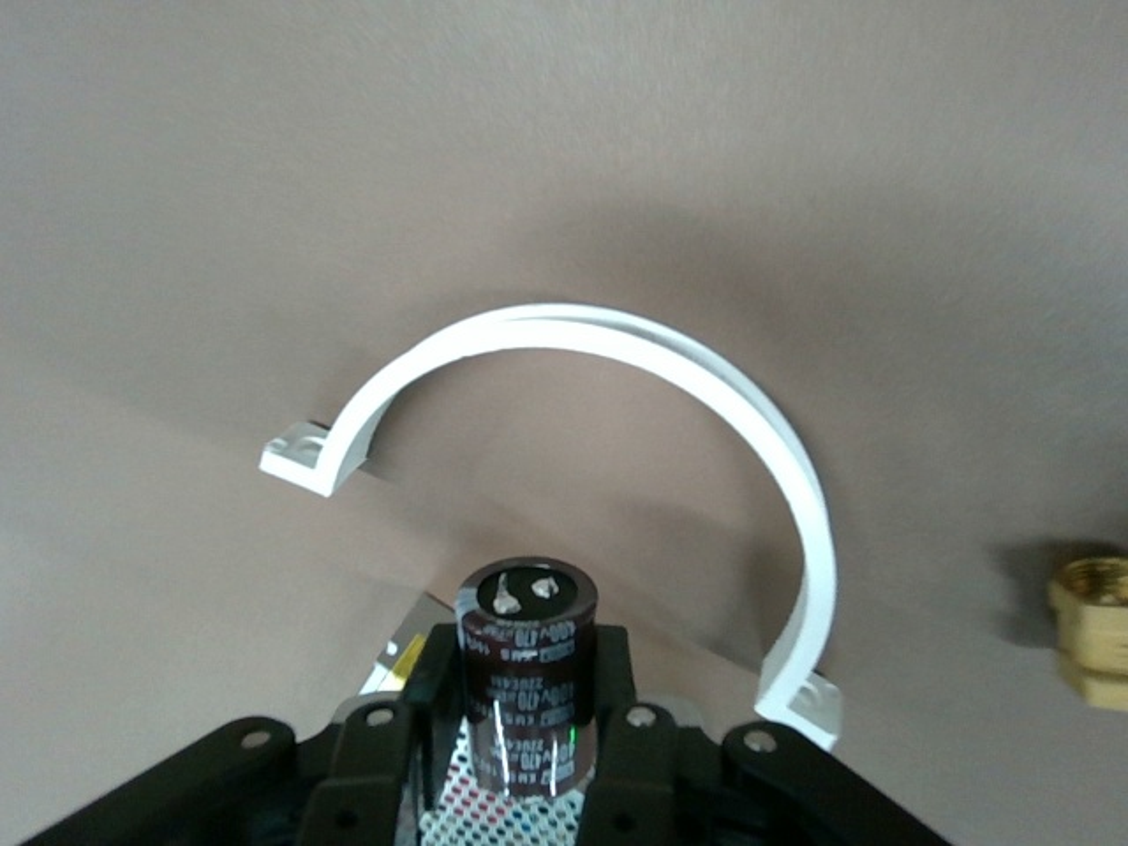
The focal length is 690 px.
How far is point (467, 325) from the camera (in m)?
0.20
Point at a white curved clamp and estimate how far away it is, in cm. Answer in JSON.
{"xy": [600, 344], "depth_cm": 17.5}
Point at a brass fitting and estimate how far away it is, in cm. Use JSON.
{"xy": [1093, 624], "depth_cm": 17.6}
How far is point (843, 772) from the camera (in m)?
0.10
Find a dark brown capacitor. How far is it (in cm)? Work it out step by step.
Location: (531, 617)
Endpoints: (526, 557), (526, 795)
Size in the image = 795 - 557 = 238 px
Actual size ≈ 5.2 cm
Distance = focal length * actual size / size in the image = 690 * 5.2 / 238 = 15.1 cm
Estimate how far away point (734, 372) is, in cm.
18.9
